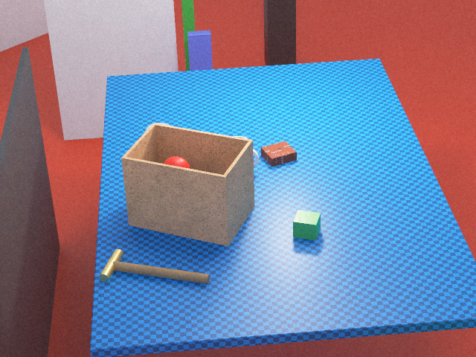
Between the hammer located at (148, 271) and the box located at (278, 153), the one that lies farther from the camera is the box.
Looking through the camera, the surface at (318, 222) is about two hundred sixty-seven centimetres away.
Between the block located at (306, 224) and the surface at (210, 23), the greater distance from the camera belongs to the surface at (210, 23).
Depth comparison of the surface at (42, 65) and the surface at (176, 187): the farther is the surface at (42, 65).
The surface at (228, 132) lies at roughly three hundred seventeen centimetres from the camera.
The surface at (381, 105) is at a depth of three hundred twenty-nine centimetres.
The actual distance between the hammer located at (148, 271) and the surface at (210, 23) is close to three hundred forty centimetres.
